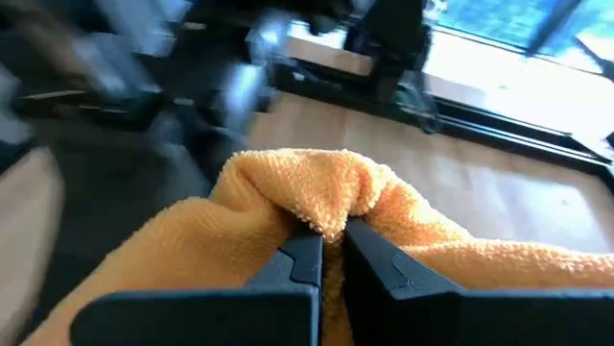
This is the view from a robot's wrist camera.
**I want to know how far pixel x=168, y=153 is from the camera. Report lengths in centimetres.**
Around 10.8 cm

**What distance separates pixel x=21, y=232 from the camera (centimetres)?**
Around 24.6 cm

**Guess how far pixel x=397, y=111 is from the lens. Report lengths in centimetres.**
Around 43.6 cm

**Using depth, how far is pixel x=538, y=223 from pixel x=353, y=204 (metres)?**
Around 0.380 m

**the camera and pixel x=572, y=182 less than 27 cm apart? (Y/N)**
N

